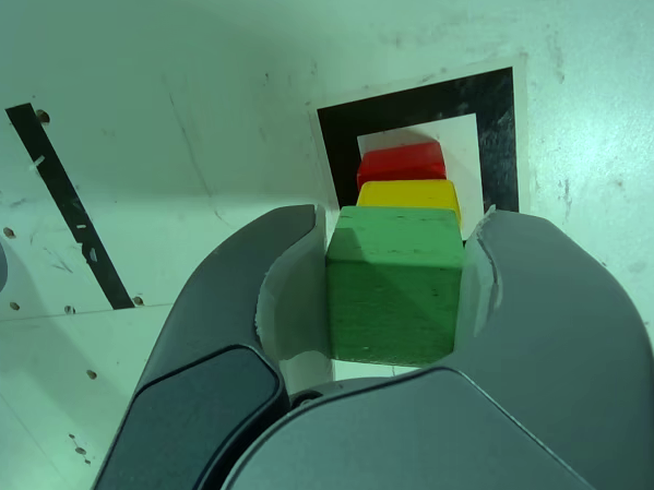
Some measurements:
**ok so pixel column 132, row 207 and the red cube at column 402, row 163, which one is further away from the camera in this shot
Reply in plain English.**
Pixel column 132, row 207 is further.

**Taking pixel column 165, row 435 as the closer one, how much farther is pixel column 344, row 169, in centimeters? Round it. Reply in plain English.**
Close to 18 cm.

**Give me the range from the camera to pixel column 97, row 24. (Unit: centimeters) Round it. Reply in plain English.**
I'd say 23 cm.

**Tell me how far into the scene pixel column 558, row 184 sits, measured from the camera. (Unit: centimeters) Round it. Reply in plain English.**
It's about 22 cm away.

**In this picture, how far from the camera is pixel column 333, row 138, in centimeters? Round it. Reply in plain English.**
About 23 cm.

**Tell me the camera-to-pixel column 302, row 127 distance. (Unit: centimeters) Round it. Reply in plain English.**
Roughly 23 cm from the viewpoint.

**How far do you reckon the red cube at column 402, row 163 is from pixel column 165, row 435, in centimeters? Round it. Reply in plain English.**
16 cm or so.

